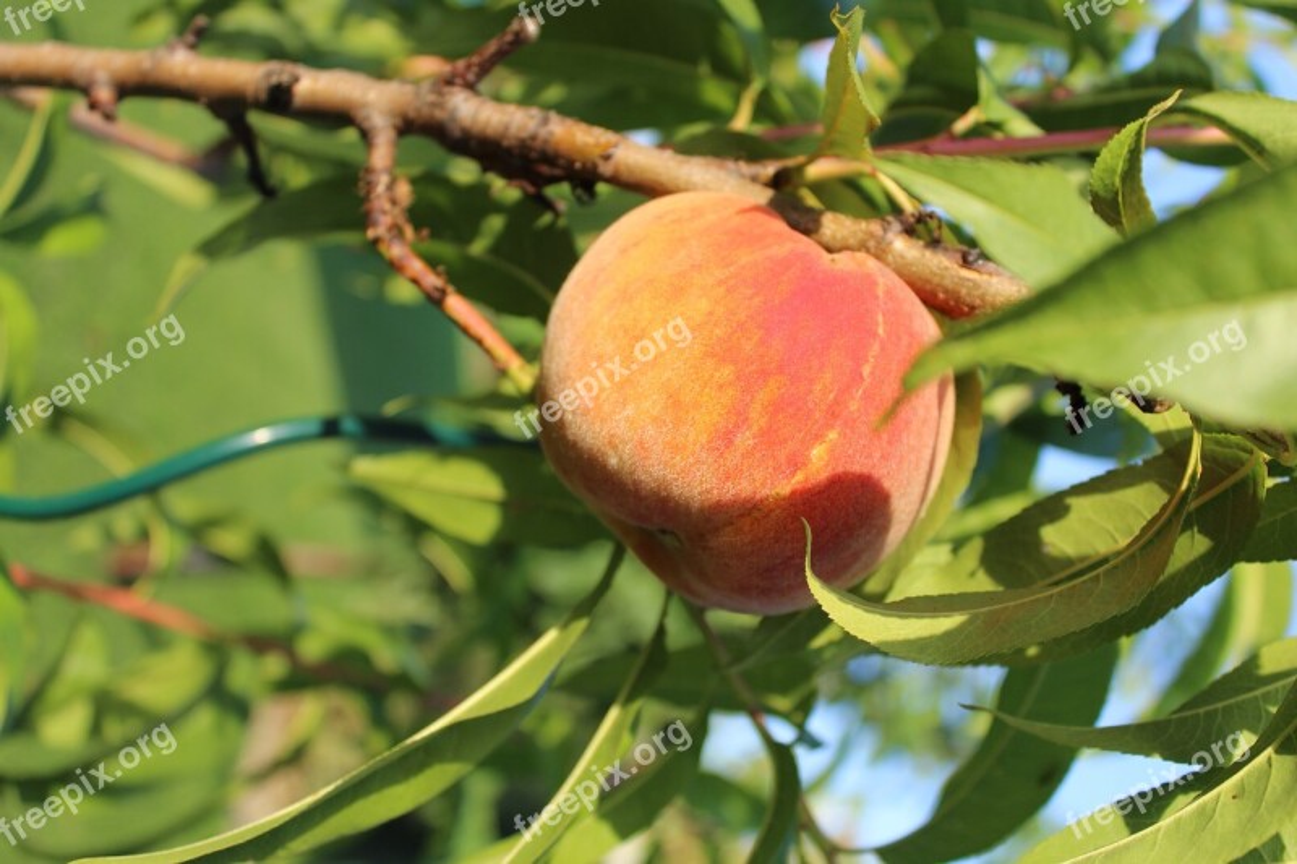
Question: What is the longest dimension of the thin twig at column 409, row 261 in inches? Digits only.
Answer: 2.3

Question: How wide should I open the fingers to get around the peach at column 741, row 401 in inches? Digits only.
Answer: 2.7

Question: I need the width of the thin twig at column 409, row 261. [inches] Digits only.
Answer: 0.2

